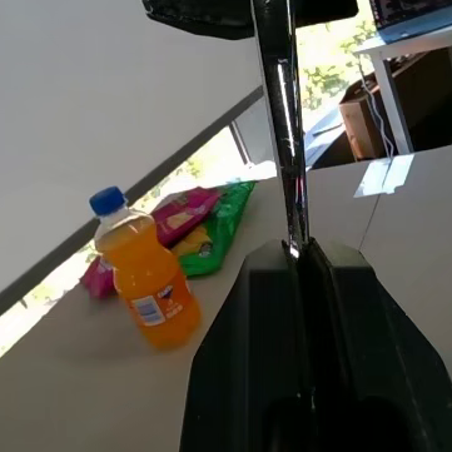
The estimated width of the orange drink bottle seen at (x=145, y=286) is 5.9 cm.
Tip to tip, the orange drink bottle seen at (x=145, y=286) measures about 16.9 cm.
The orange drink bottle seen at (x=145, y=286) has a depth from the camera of 45.7 cm.
